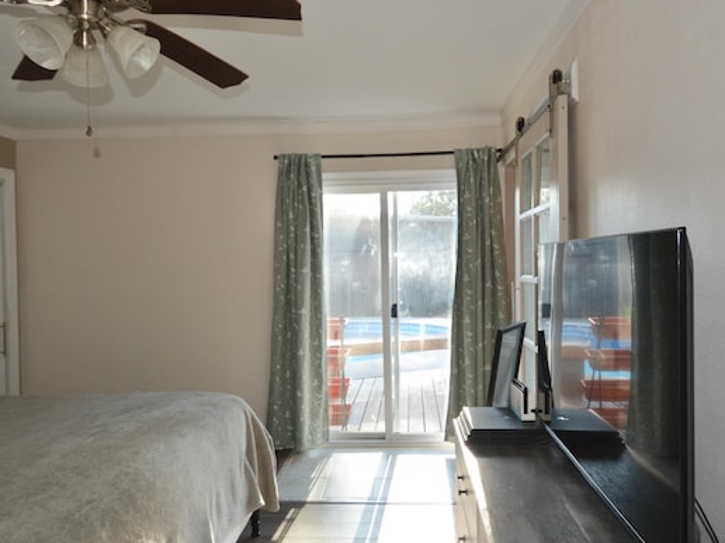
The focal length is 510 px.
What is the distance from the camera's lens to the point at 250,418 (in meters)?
2.55

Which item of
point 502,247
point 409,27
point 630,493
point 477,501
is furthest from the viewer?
point 502,247

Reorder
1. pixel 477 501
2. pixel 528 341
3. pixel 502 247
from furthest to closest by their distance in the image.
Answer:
pixel 502 247
pixel 528 341
pixel 477 501

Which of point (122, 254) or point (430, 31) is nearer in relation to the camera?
point (430, 31)

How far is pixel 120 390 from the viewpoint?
3959 millimetres

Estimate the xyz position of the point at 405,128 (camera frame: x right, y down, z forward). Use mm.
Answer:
(317, -1059, 3790)

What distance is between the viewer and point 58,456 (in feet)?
5.93

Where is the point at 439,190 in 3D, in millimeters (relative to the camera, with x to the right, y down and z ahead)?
(577, -613, 3855)

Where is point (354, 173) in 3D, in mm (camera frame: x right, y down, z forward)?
(-57, -730, 3807)

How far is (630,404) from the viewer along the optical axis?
107 cm

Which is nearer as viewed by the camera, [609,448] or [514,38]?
[609,448]

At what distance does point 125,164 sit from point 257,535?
2834 millimetres

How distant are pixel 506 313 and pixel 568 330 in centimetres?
209

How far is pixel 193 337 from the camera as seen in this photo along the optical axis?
3923 millimetres

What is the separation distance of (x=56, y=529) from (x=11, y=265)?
3.26m

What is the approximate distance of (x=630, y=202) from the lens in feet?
5.22

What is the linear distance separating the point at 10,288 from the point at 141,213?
3.74ft

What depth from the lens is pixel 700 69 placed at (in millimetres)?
1183

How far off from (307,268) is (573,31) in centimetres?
227

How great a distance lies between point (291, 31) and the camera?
7.69 feet

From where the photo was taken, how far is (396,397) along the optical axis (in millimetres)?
3930

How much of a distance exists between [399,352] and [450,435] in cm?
70
